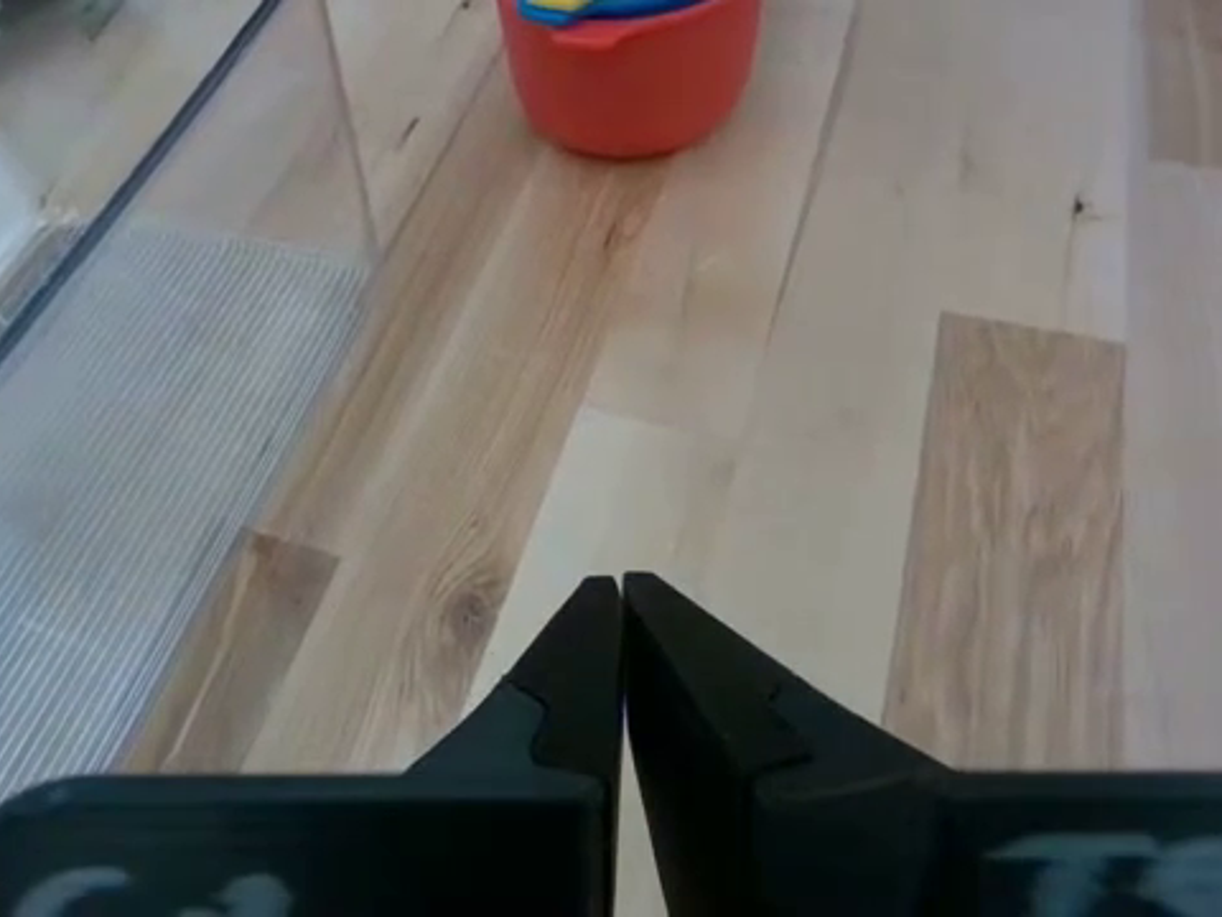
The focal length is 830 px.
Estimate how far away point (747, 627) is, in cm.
18.5
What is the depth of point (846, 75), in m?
0.276
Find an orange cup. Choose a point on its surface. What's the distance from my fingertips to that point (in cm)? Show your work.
Where the fingertips would meet: at (616, 612), depth: about 11.0 cm
Orange cup: at (630, 85), depth: about 23.3 cm
Forward = object depth - fingertip depth = 23.3 - 11.0 = 12.3 cm
Right of the fingertips: about 1.5 cm
Down from the fingertips: about -12.8 cm
Distance = sqrt(forward^2 + right^2 + down^2) = sqrt(12.3^2 + 1.5^2 + (-12.8)^2) = 17.8 cm
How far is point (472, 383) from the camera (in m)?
0.228
